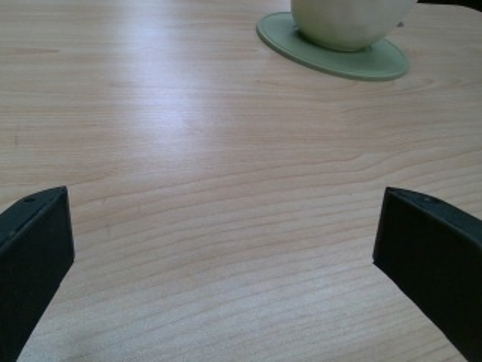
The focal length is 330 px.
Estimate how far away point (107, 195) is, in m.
0.161
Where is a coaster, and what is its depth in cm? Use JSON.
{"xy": [378, 64], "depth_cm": 31.6}
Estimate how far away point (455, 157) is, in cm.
22.7
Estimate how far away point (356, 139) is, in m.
0.226
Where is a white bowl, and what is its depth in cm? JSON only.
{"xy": [341, 24], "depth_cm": 29.3}
